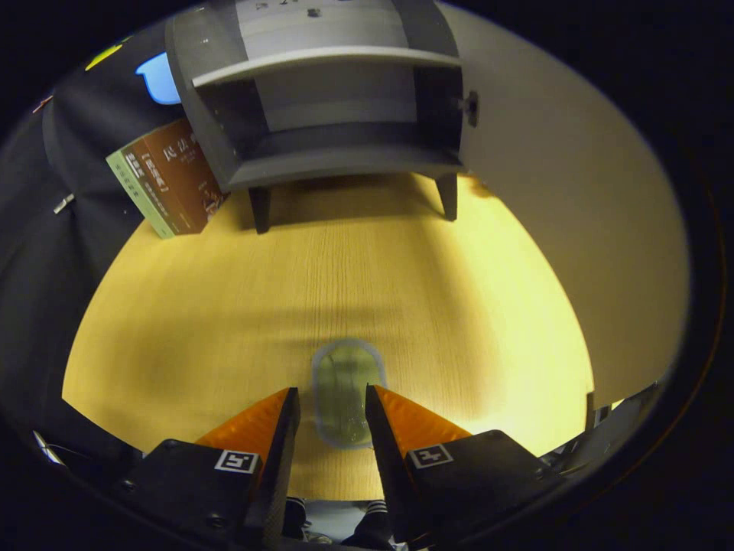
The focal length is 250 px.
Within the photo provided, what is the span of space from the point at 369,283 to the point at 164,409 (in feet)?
1.20

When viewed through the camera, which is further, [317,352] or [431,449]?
[317,352]

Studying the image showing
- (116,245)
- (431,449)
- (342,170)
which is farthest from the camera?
(116,245)

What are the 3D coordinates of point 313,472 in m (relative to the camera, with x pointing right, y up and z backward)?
(-0.047, -0.247, -0.186)

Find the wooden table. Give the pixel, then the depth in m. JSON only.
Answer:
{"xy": [200, 306], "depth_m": 0.315}

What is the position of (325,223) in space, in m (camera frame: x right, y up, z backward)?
(-0.069, 0.104, -0.418)

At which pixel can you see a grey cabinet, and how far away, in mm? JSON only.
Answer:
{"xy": [323, 100], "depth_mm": 444}

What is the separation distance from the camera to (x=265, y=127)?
454 millimetres

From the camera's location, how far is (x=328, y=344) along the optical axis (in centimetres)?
28.4

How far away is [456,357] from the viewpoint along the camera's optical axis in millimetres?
271

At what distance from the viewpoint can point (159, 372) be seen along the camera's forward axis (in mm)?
246

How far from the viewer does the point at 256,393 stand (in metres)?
0.24

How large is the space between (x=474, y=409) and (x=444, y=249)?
0.26m

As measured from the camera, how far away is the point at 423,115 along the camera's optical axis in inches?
17.05

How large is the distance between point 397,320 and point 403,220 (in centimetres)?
20.6

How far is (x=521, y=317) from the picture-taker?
0.986ft

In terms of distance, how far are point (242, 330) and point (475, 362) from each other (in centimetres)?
29.9

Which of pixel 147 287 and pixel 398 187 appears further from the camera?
pixel 398 187

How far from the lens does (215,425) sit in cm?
21.0

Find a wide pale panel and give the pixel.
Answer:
(560,190)
